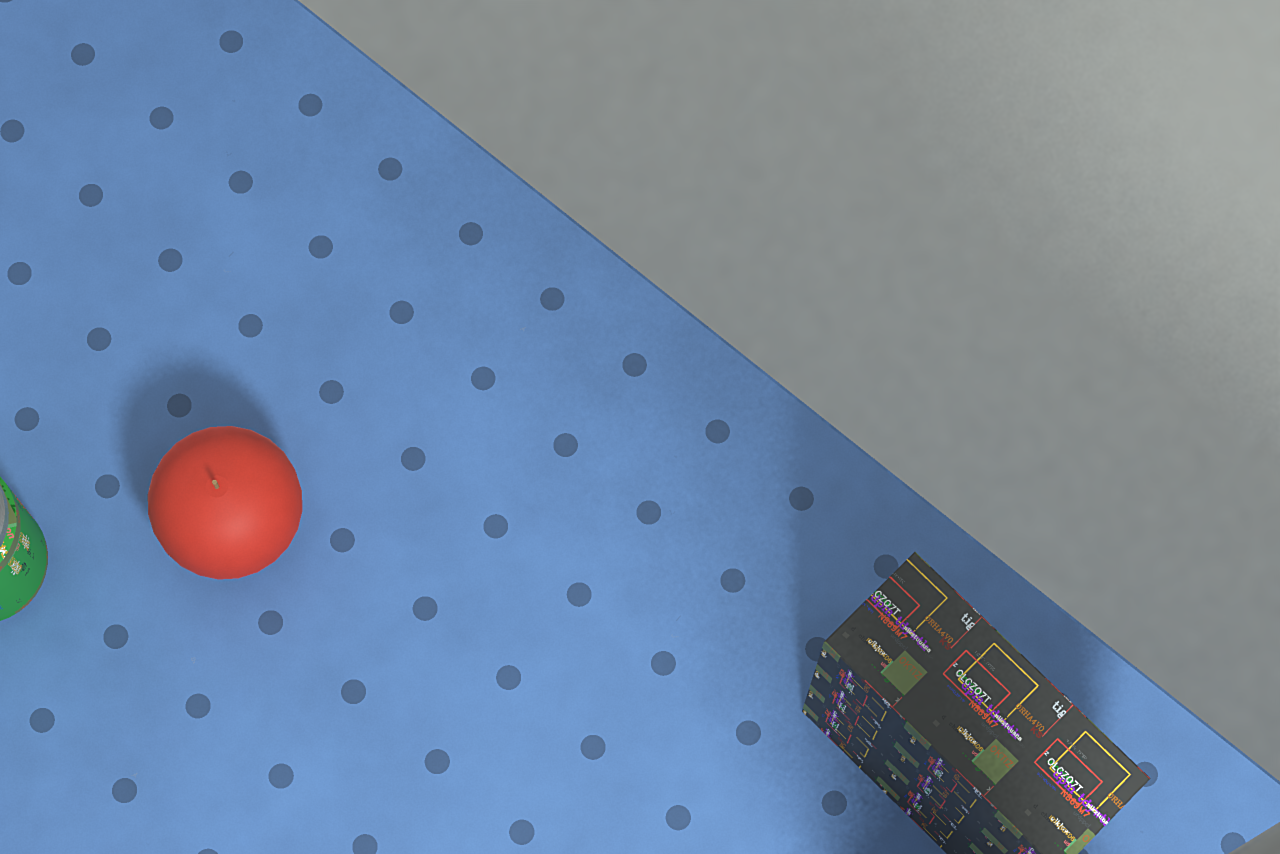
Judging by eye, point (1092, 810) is 1.58 m from the camera.
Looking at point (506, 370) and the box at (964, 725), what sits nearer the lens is the box at (964, 725).
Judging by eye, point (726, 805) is 1.79 m from the camera.
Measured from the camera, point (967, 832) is 1.68 m away.
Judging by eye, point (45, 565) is 1.80 m from the camera.
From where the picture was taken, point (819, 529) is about 1.82 m away.
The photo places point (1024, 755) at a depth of 1.58 m.
